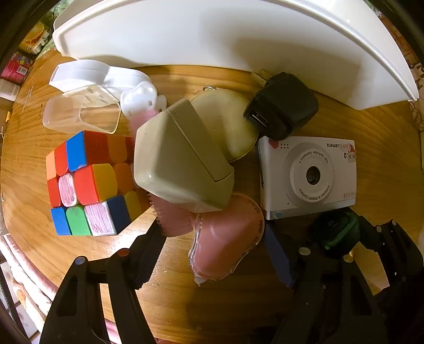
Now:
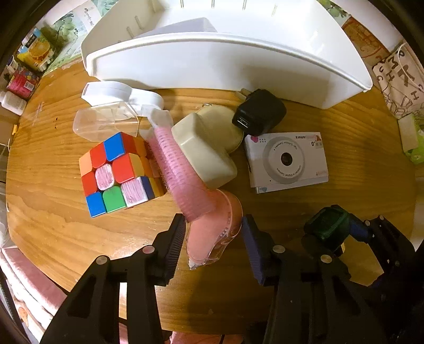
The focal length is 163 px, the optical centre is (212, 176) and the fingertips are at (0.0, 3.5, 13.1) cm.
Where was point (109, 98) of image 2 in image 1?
[80, 82]
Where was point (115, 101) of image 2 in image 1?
[87, 84]
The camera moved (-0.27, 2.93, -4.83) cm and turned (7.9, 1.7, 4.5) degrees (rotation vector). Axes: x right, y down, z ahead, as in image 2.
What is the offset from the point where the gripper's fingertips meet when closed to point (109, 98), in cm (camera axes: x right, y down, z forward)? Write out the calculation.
In image 1: (80, 82)
Lens distortion: too large to triangulate
Estimated depth: about 13.7 cm
Right of the camera: about -11.2 cm
Down from the camera: about -8.5 cm
Offset = (right, down, depth) - fingertips = (-11.2, -8.5, 13.7) - (0.0, 3.5, 13.1) = (-11.2, -12.0, 0.6) cm
Between the fingers? no
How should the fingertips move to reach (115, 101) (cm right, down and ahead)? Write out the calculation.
In image 1: (87, 84)
Lens distortion: too large to triangulate
Estimated depth: about 14.2 cm
Right of the camera: about -10.7 cm
Down from the camera: about -8.3 cm
Offset = (right, down, depth) - fingertips = (-10.7, -8.3, 14.2) - (0.0, 3.5, 13.1) = (-10.7, -11.8, 1.1) cm
Between the fingers? no
